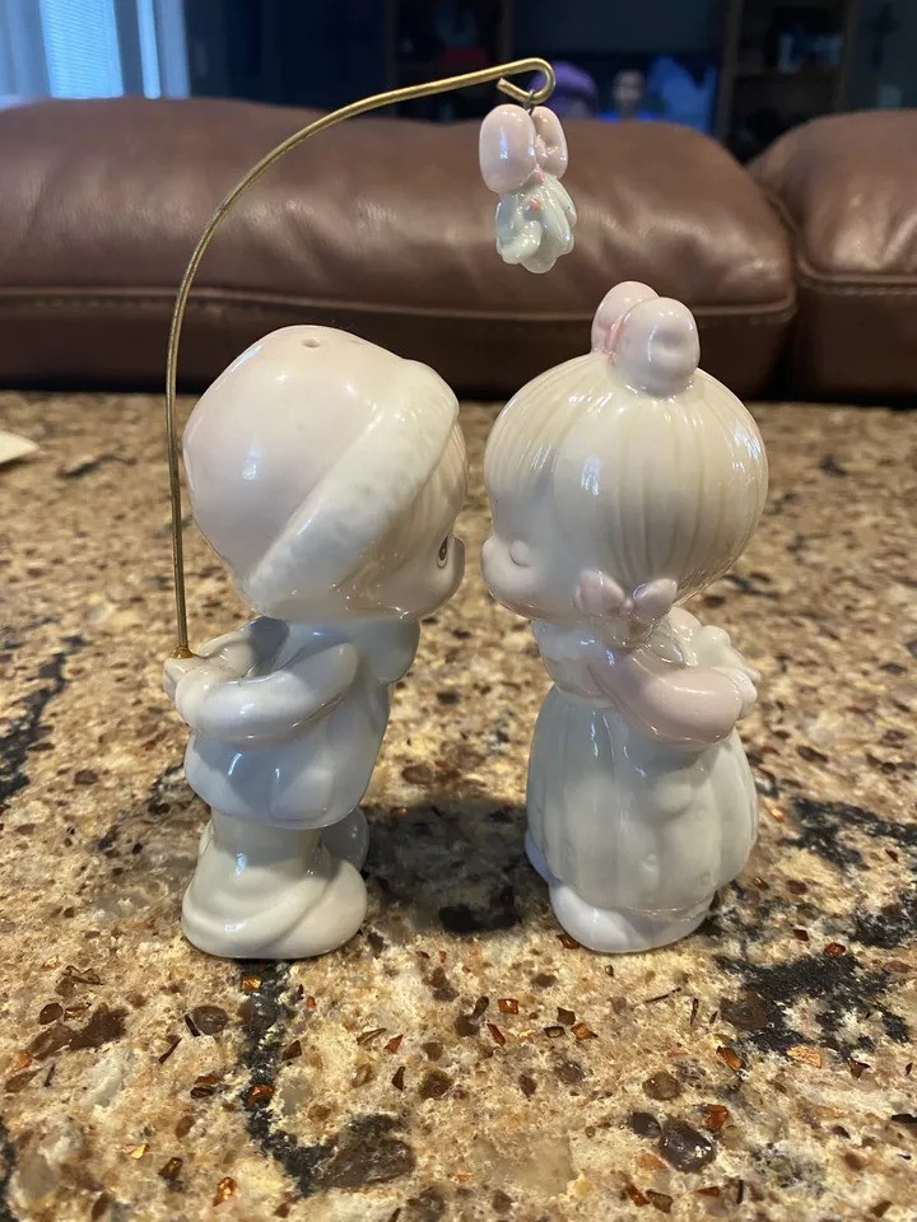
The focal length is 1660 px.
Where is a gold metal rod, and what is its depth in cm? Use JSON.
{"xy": [232, 200], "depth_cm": 32.4}
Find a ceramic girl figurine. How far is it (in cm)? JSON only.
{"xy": [620, 630], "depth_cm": 30.2}
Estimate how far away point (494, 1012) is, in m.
0.32
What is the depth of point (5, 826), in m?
0.37
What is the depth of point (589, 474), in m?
0.29
